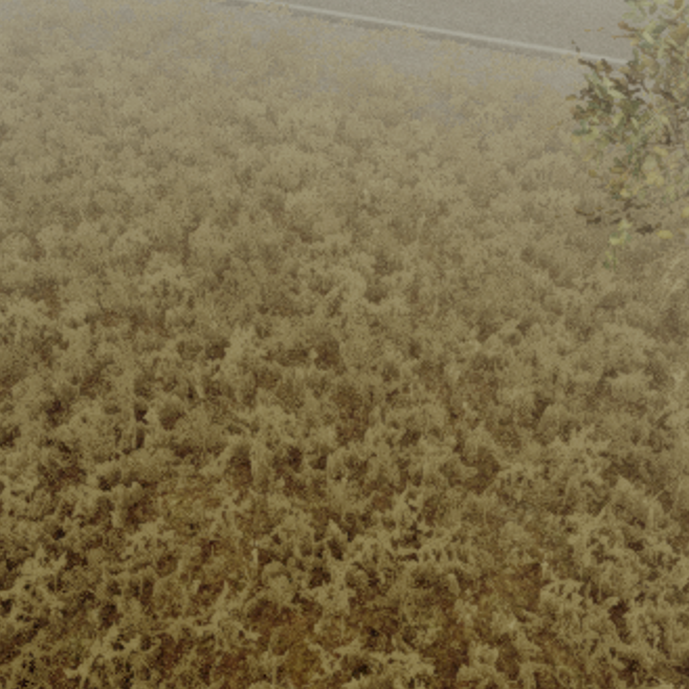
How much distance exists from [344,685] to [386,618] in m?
0.80

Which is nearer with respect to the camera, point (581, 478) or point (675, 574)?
point (675, 574)

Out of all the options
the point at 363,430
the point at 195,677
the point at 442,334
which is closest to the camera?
the point at 195,677

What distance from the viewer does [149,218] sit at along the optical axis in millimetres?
9073

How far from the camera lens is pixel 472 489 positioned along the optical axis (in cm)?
730

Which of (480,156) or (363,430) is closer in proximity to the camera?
(363,430)

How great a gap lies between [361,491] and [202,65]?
32.3ft

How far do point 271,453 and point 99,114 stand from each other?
7487 mm

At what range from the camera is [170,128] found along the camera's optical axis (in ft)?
37.5

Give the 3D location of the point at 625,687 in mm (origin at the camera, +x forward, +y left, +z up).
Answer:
(5774, -2244, -2673)

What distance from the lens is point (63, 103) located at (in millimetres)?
12215

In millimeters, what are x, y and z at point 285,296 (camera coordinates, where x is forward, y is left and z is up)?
(8853, 767, 688)

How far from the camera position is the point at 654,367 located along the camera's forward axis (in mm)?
8300

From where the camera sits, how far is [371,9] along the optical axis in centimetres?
1494

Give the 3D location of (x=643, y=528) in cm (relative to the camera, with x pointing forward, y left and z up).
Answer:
(703, -301, -179)

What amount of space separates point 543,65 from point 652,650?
36.6 feet

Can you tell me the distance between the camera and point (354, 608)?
21.4 ft

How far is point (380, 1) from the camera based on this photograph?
1522 centimetres

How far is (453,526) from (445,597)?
2.07 feet

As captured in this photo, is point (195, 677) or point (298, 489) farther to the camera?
point (298, 489)

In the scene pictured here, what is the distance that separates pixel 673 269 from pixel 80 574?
25.4 feet

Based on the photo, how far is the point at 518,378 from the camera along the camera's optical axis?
7623mm

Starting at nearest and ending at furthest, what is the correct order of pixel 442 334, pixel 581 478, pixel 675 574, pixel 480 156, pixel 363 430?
pixel 675 574 → pixel 581 478 → pixel 363 430 → pixel 442 334 → pixel 480 156
